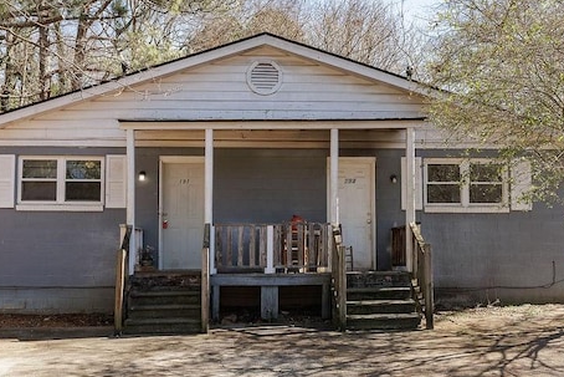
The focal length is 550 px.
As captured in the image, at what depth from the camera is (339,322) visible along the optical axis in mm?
8081

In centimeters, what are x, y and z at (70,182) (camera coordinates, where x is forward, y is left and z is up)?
(984, 385, 11)

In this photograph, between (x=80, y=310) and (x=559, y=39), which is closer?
(x=559, y=39)

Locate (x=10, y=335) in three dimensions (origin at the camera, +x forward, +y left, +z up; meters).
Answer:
(8.12, 4.10, -2.21)

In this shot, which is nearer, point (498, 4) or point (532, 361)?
point (532, 361)

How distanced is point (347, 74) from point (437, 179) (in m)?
2.54

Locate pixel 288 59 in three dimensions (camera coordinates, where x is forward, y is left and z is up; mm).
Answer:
(10021, -118, 2346)

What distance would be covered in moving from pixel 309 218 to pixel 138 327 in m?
3.72

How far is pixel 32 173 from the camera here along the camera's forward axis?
9806mm

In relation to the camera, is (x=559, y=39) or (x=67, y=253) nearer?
(x=559, y=39)

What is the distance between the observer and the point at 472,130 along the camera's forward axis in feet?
28.1

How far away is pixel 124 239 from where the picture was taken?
858 cm

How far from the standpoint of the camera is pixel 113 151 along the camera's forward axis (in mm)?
9866

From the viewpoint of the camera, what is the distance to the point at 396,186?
10.2m

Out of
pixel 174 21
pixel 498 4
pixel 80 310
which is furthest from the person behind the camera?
pixel 174 21

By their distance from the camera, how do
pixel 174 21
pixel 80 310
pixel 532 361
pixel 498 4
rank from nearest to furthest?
pixel 532 361
pixel 498 4
pixel 80 310
pixel 174 21

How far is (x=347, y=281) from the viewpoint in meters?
8.84

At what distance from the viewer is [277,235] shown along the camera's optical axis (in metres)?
9.28

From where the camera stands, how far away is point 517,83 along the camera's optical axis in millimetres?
7364

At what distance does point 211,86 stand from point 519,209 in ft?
19.7

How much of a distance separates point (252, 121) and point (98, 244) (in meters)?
3.59

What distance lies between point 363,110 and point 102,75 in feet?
24.8

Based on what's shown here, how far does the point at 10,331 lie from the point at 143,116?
4.19 meters
